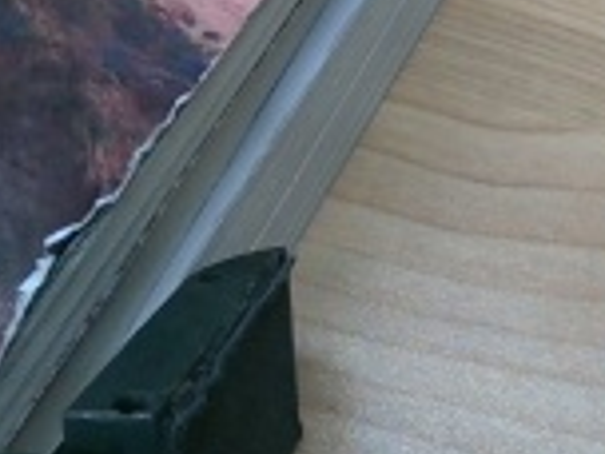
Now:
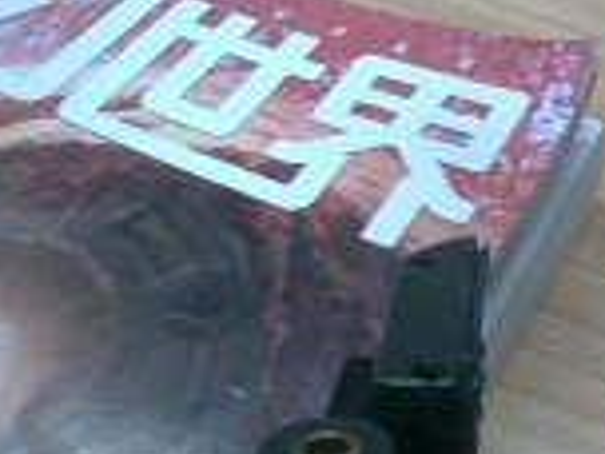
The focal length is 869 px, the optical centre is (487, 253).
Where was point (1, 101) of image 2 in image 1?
out of view
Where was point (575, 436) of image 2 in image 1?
[433, 252]
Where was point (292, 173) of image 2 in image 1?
out of view
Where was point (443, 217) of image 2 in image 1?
out of view
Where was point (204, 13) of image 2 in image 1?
out of view
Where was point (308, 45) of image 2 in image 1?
out of view
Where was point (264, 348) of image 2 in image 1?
out of view
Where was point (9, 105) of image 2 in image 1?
out of view
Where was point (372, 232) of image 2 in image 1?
out of view
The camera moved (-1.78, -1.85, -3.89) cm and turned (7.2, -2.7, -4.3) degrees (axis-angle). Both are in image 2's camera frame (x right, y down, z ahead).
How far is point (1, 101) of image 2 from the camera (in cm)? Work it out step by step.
In image 1: out of view, so can't triangulate
Depth by eye ≈ 16.1 cm
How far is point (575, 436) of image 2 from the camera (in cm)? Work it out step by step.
In image 1: (433, 252)
Lens distortion: small
With the camera's turn undone = (433, 252) rotated by (-7.2, 2.7, 4.3) degrees = (470, 359)
Disparity in x = 470 − 575 = -105 px
Pixels from centre = 470 − 487 = -17 px
Depth = (focal length × move right − pixels from centre × move ahead) / disparity = (869 × (-1.78) − (-17) × (-3.89)) / (-105) = (-1546.82 − 66.13) / (-105) = -1612.95 / (-105) = 15.4 cm
